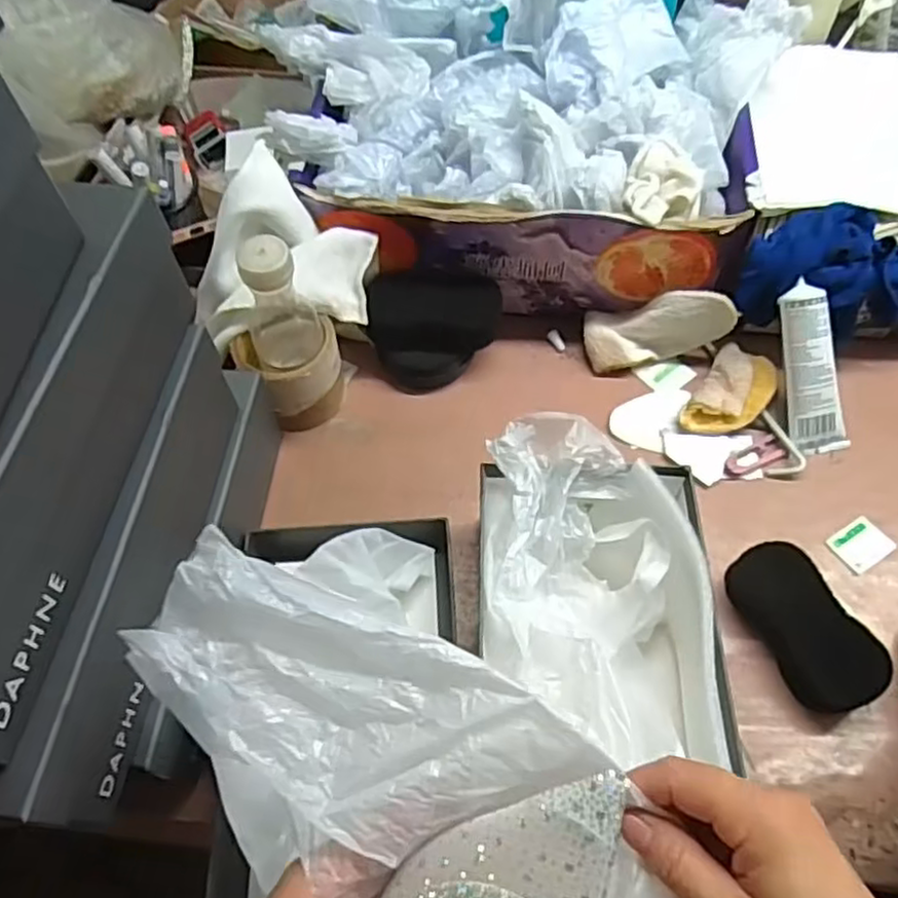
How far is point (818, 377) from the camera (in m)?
0.60
